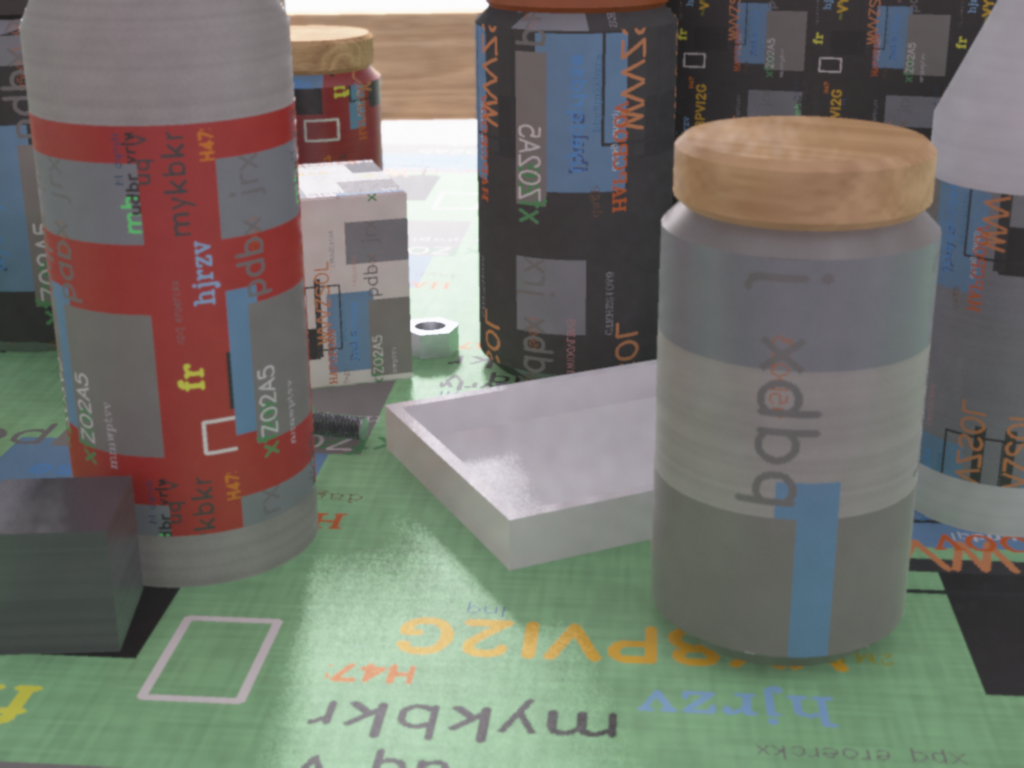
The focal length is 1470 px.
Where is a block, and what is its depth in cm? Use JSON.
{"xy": [67, 564], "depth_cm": 34.8}
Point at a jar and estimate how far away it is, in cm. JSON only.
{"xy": [791, 383], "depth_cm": 31.8}
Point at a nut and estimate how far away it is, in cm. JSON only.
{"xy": [434, 338], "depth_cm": 55.6}
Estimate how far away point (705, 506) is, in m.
0.34
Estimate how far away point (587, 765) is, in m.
0.31
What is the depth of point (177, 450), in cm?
37.4
